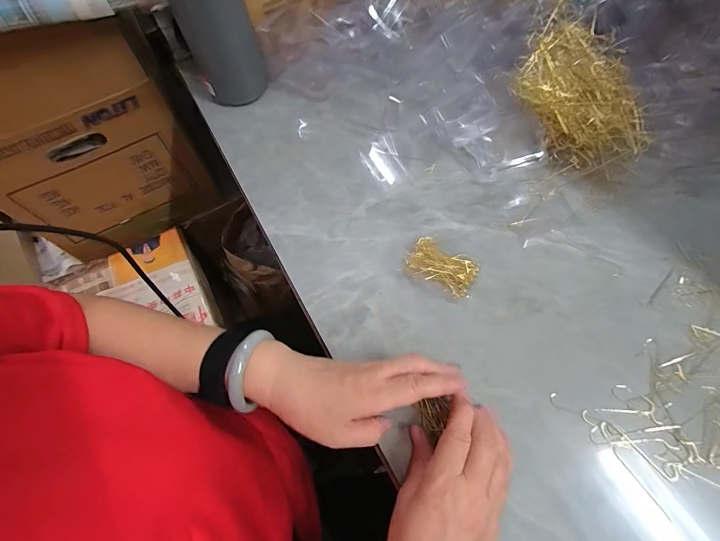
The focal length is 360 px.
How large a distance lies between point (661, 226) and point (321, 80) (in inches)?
18.03

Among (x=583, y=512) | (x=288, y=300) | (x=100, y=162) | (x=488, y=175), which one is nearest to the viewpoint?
(x=583, y=512)

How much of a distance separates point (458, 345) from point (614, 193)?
0.886ft

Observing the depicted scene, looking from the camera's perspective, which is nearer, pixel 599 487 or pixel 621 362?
pixel 599 487

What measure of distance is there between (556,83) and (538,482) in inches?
15.92

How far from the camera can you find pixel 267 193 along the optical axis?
440 mm

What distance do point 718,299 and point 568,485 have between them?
0.248 metres

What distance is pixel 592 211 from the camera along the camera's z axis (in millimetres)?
413

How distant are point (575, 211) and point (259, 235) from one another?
61.7cm

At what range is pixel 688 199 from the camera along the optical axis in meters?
0.416

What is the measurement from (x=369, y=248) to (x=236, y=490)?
249 millimetres

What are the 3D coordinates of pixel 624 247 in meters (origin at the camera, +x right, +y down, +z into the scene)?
(0.285, -0.025, 0.394)

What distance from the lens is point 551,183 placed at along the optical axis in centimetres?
42.9

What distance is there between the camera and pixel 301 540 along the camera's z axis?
34.5cm

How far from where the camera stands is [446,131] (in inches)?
18.14

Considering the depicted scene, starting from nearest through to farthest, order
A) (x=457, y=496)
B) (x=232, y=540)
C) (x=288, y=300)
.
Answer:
(x=232, y=540)
(x=457, y=496)
(x=288, y=300)

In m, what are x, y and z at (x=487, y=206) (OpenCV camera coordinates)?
(0.146, -0.074, 0.418)

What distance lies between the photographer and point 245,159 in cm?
46.9

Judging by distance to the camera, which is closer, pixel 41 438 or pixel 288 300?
pixel 41 438

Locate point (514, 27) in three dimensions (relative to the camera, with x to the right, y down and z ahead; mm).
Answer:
(199, -314, 470)

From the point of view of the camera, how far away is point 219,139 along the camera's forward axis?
489 mm

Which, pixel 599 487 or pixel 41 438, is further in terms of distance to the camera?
pixel 599 487

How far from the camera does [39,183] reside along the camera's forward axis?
597 mm
